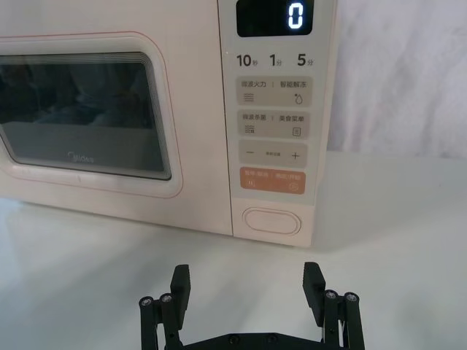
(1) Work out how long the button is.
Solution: roughly 5.7 centimeters
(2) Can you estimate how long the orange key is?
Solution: roughly 5.8 centimeters
